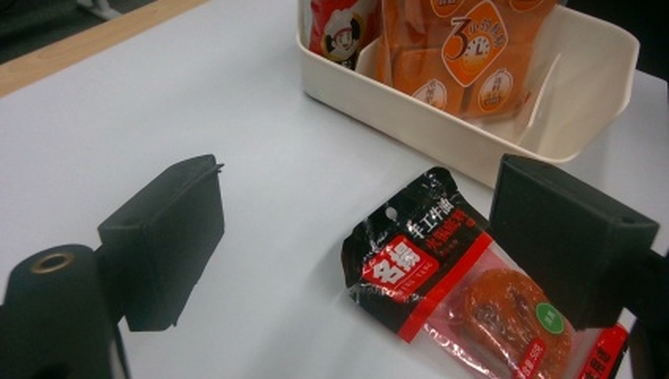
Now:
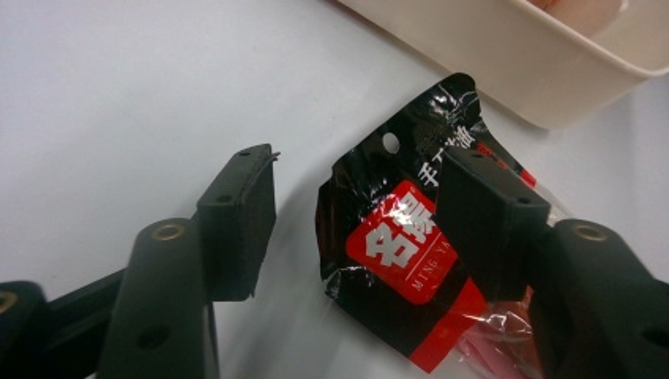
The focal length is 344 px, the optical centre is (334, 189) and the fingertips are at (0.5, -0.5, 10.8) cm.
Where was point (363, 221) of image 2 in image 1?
[372, 258]
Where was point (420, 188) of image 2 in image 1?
[410, 239]
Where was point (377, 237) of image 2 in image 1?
[380, 267]
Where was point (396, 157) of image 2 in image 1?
[394, 221]
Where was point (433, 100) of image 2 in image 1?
[422, 183]
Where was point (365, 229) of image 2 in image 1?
[373, 263]
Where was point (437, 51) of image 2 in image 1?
[429, 150]
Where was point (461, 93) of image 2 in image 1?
[440, 179]
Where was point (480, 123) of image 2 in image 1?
[457, 195]
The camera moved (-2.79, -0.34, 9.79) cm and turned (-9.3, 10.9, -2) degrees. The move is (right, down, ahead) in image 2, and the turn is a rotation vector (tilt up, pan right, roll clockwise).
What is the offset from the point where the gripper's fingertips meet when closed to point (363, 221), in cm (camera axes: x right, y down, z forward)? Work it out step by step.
In image 1: (372, 258)
Lens distortion: small
Corrected for the turn = (372, 258) rotated by (9.3, -10.9, 2) degrees = (305, 201)
Disparity in x = 305 − 363 = -58 px
Pixels from centre = 305 − 334 = -29 px
Depth = (focal length × move right − pixels from centre × move ahead) ÷ disparity = (344 × (-2.79) − (-29) × 9.79) ÷ (-58) = (-959.76 − (-283.91)) ÷ (-58) = -675.85 ÷ (-58) = 11.7 cm
Right of the camera = (x − centre x) × depth ÷ focal length = (363 − 334) × 11.7 ÷ 344 = 1.0 cm
Down from the camera = (y − centre y) × depth ÷ focal length = (221 − 189) × 11.7 ÷ 344 = 1.1 cm
From the fingertips = (right, down, depth) − fingertips = (1.0, 1.1, 11.7) − (0.5, -0.5, 10.8) = (0.5, 1.6, 0.9) cm
Between the fingers? maybe
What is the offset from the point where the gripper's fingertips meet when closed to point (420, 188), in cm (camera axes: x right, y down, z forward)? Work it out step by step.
In image 1: (410, 239)
Lens distortion: small
Corrected for the turn = (410, 239) rotated by (9.3, -10.9, 2) degrees = (342, 184)
Disparity in x = 342 − 420 = -78 px
Pixels from centre = 342 − 334 = 8 px
Depth = (focal length × move right − pixels from centre × move ahead) ÷ disparity = (344 × (-2.79) − 8 × 9.79) ÷ (-78) = (-959.76 − 78.32) ÷ (-78) = -1038.08 ÷ (-78) = 13.3 cm
Right of the camera = (x − centre x) × depth ÷ focal length = (420 − 334) × 13.3 ÷ 344 = 3.3 cm
Down from the camera = (y − centre y) × depth ÷ focal length = (188 − 189) × 13.3 ÷ 344 = 0.0 cm
From the fingertips = (right, down, depth) − fingertips = (3.3, 0.0, 13.3) − (0.5, -0.5, 10.8) = (2.8, 0.5, 2.5) cm
Between the fingers? no
